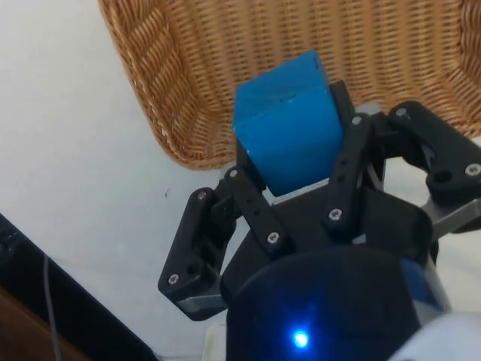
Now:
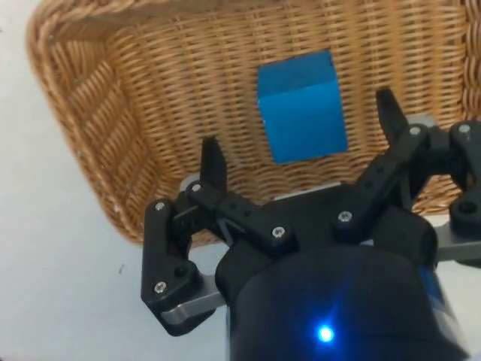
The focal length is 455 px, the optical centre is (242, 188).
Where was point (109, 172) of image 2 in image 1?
[158, 101]
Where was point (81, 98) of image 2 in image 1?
[138, 38]
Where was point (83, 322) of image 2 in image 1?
[136, 239]
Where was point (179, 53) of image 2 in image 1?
[216, 0]
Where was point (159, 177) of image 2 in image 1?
[199, 109]
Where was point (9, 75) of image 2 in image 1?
[80, 21]
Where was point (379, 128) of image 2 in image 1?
[387, 67]
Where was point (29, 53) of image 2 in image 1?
[100, 1]
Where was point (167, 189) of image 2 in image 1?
[205, 120]
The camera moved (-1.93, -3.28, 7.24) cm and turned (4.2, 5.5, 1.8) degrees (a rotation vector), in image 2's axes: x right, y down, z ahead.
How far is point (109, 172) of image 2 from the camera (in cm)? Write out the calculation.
In image 1: (158, 101)
Lens distortion: small
Without the rotation = (158, 101) rotated by (-4.2, -5.5, -1.8) degrees = (111, 137)
Disparity in y = 137 - 172 = -35 px
Pixels from centre = 137 - 188 = -51 px
Depth = (focal length × move down - pixels from centre × move ahead) / disparity = (455 × (-3.28) - (-51) × 7.24) / (-35) = (-1492.4 - (-369.24)) / (-35) = -1123.16 / (-35) = 32.1 cm
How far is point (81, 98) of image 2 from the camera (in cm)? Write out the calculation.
In image 1: (138, 38)
Lens distortion: small
Without the rotation = (138, 38) rotated by (-4.2, -5.5, -1.8) degrees = (89, 75)
Disparity in y = 75 - 98 = -23 px
Pixels from centre = 75 - 188 = -113 px
Depth = (focal length × move down - pixels from centre × move ahead) / disparity = (455 × (-3.28) - (-113) × 7.24) / (-23) = (-1492.4 - (-818.12)) / (-23) = -674.28 / (-23) = 29.3 cm
